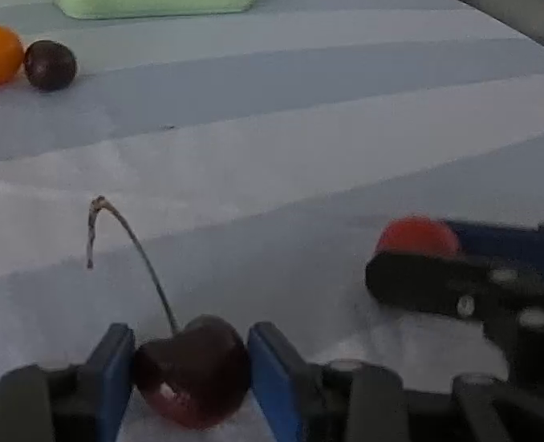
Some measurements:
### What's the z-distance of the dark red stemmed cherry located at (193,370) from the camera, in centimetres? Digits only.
13.5

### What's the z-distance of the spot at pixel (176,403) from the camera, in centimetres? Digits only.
13.4

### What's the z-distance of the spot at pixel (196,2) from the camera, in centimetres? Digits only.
36.8

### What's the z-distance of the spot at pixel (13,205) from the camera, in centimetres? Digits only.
20.3

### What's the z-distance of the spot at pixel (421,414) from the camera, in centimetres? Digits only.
9.3

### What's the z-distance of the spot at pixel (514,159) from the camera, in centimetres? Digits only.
30.4

